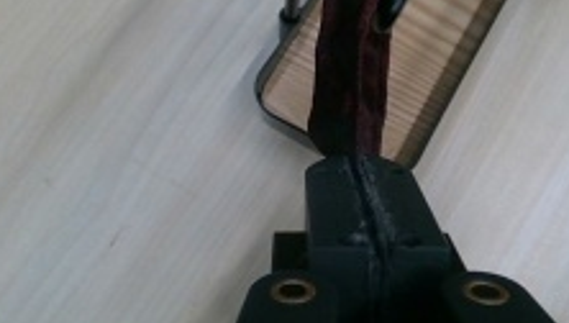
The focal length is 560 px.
1. Tell me the distance between the camera and the surface at (324, 308). I need it in centimeters.
6.8 cm from the camera.
2. How much distance separates the camera from the surface at (444, 152) in centimeters?
It's 32.7 cm away.
3. Which has the lower depth value, the surface at (406, 298) or the surface at (188, 265)?
the surface at (406, 298)
4. What is the Euclidean distance between the surface at (557, 134) and the surface at (406, 298) in centimeters?
The distance is about 29.1 cm.
5. How far into the scene is the surface at (557, 134), counting from the camera in centimeters?
The depth is 32.9 cm.
